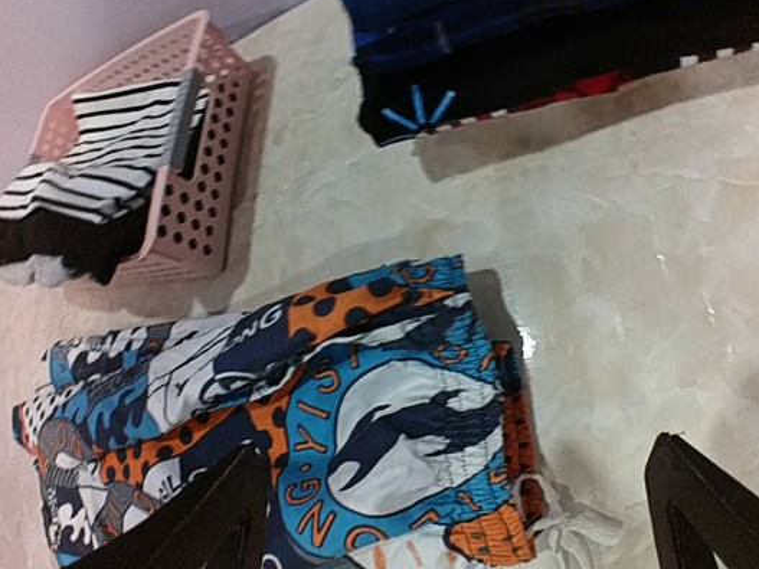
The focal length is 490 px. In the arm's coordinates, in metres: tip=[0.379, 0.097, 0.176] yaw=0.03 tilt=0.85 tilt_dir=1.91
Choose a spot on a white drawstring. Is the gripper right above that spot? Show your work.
White drawstring: pixel (588, 529)
Going straight down, the gripper lands at: (563, 424)
Gap right in the image ≈ 0.012 m
Gap up in the image ≈ -0.059 m
Image right, in the arm's axes = (cos(yaw), sin(yaw)) = (cos(0.03), sin(0.03)) = (1.000, 0.030)
Image up, in the arm's axes = (-sin(yaw), cos(yaw)) = (-0.030, 1.000)
Move = gap right * image right + gap up * image up = 0.012 * (1.000, 0.030) + (-0.059) * (-0.030, 1.000) = (0.014, -0.059) m
Target = tip + move = (0.379, 0.097) + (0.014, -0.059) = (0.393, 0.038) m
Length of the move = sqrt(0.014^2 + (-0.059)^2) = 0.061 m
Lined up (within 0.02 m)? 0.061 >= 0.02, so no
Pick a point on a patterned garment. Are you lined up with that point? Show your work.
Patterned garment: pixel (367, 381)
Going straight down, the gripper lands at: (563, 424)
Gap right in the image ≈ -0.090 m
Gap up in the image ≈ 0.026 m
Image right, in the arm's axes = (cos(yaw), sin(yaw)) = (cos(0.03), sin(0.03)) = (1.000, 0.030)
Image up, in the arm's axes = (-sin(yaw), cos(yaw)) = (-0.030, 1.000)
Move = gap right * image right + gap up * image up = -0.090 * (1.000, 0.030) + 0.026 * (-0.030, 1.000) = (-0.091, 0.023) m
Target = tip + move = (0.379, 0.097) + (-0.091, 0.023) = (0.288, 0.120) m
Length of the move = sqrt((-0.091)^2 + 0.023^2) = 0.094 m
Lined up (within 0.02 m)? 0.094 >= 0.02, so no
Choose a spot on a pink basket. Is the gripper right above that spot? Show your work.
Pink basket: pixel (187, 229)
Going straight down, the gripper lands at: (563, 424)
Gap right in the image ≈ -0.237 m
Gap up in the image ≈ 0.126 m
Image right, in the arm's axes = (cos(yaw), sin(yaw)) = (cos(0.03), sin(0.03)) = (1.000, 0.030)
Image up, in the arm's axes = (-sin(yaw), cos(yaw)) = (-0.030, 1.000)
Move = gap right * image right + gap up * image up = -0.237 * (1.000, 0.030) + 0.126 * (-0.030, 1.000) = (-0.241, 0.119) m
Target = tip + move = (0.379, 0.097) + (-0.241, 0.119) = (0.138, 0.216) m
Length of the move = sqrt((-0.241)^2 + 0.119^2) = 0.269 m
Lined up (within 0.02 m)? 0.269 >= 0.02, so no
